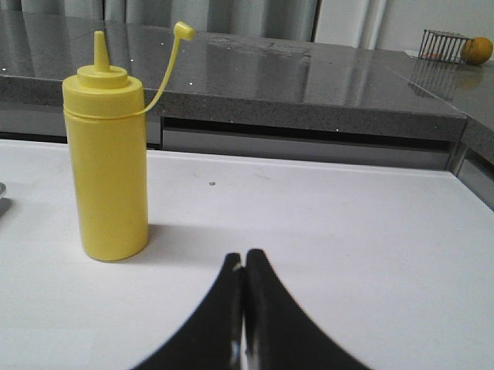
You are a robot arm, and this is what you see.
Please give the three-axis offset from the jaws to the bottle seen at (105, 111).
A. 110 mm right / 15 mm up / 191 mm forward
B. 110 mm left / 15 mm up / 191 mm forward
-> B
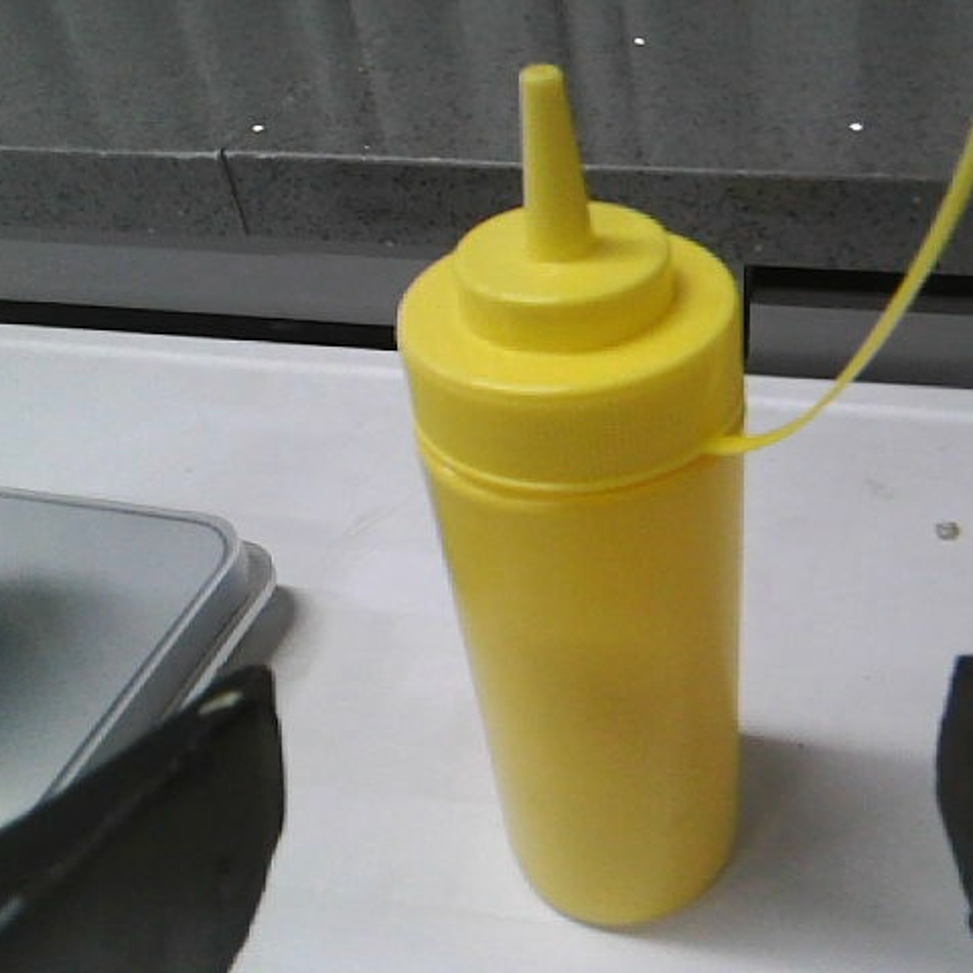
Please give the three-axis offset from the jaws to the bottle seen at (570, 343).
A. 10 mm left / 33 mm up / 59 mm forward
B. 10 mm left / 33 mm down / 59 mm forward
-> A
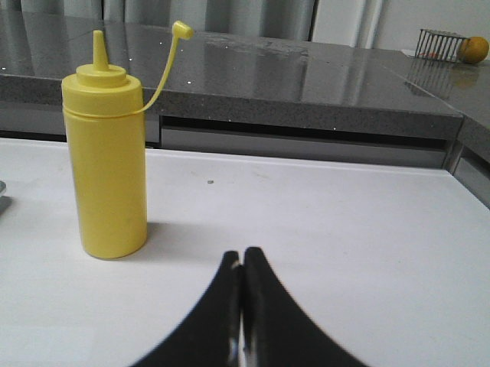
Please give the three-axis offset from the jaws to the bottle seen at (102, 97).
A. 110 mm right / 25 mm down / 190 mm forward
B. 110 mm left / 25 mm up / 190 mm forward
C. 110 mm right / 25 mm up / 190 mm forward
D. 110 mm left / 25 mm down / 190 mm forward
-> B
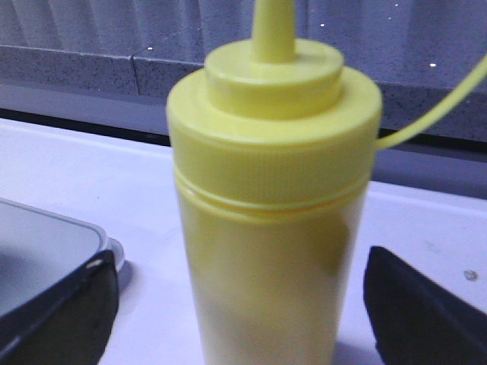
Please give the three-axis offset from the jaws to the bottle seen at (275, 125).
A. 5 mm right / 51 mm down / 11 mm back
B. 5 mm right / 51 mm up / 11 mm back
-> B
